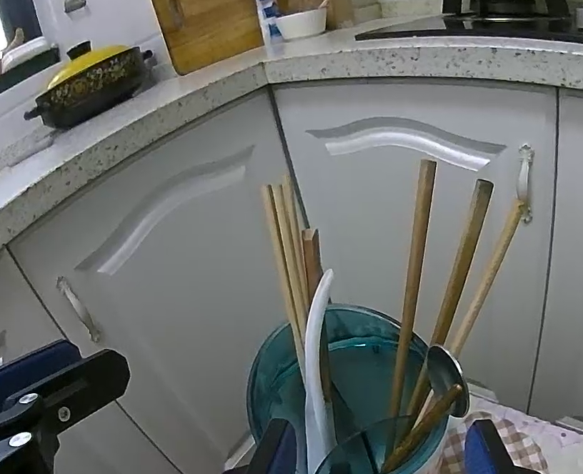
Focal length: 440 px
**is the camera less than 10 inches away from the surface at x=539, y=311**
nope

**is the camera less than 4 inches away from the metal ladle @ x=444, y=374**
nope

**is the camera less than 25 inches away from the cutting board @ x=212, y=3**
nope

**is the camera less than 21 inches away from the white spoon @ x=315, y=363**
yep

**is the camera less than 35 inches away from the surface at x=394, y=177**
yep

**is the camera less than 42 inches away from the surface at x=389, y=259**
yep

